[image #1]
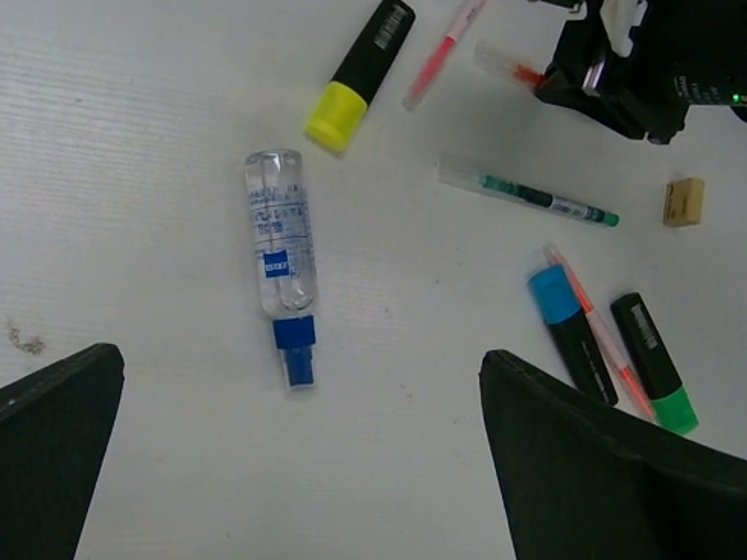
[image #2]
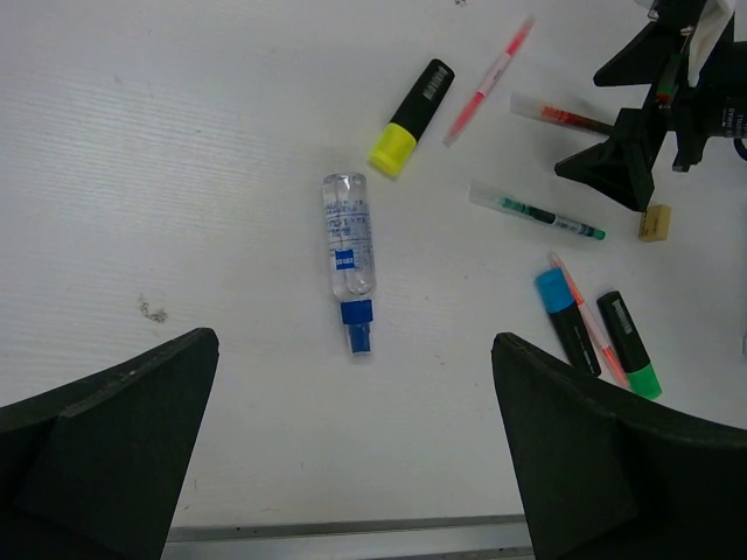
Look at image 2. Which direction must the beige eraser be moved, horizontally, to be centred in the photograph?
left

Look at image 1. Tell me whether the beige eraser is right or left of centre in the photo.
right

